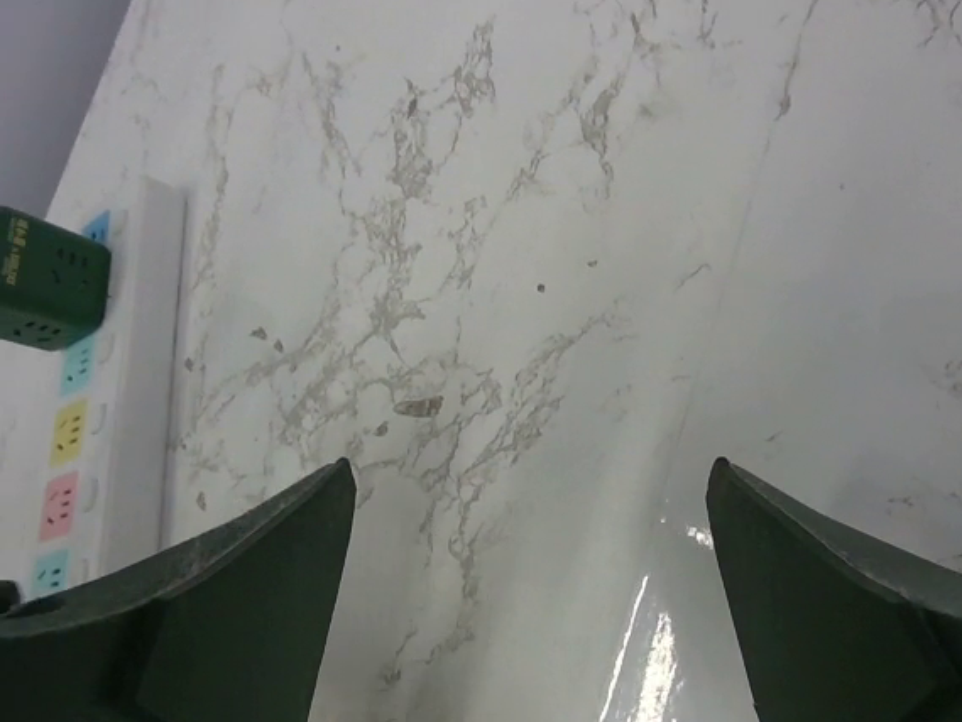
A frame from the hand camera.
If the robot moves its gripper to the left, does the gripper head away from the dark green plug? Return a boolean.
False

Is it left or right that the power strip needs to move in order to be horizontally centred in the image?
right

Assuming the power strip stays put, should the dark green plug be carried down or up in the picture to reach it?
down

